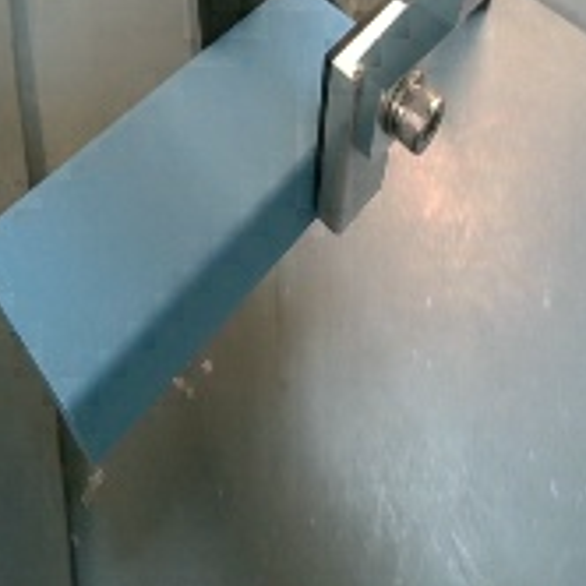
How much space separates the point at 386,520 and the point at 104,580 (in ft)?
0.272

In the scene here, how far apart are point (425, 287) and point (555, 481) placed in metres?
0.062

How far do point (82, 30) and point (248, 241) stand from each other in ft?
0.553

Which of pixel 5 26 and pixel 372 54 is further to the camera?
pixel 5 26

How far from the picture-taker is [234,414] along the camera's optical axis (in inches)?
7.07

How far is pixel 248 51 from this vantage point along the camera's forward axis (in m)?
0.145

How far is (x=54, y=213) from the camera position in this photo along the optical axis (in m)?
0.119

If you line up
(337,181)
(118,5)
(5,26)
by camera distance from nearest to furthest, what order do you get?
(337,181) < (5,26) < (118,5)

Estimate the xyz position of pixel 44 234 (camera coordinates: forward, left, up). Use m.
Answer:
(0.117, 0.055, 0.010)

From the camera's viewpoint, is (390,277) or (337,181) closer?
(337,181)

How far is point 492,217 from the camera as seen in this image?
222 mm

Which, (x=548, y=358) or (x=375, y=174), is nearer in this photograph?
(x=375, y=174)

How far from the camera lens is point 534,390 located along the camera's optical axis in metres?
0.194

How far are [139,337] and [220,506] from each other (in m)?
0.071

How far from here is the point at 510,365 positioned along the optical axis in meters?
0.196

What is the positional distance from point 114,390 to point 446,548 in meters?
0.109

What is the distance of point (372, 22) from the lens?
116 millimetres

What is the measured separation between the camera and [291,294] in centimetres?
19.9

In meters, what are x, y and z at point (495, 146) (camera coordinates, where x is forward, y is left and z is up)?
(0.237, -0.086, 0.047)

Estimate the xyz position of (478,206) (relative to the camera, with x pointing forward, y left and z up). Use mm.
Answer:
(223, -74, 26)

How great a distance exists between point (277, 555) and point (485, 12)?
0.724ft

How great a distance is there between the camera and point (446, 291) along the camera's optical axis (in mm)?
206

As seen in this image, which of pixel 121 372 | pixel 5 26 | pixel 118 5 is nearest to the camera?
pixel 121 372
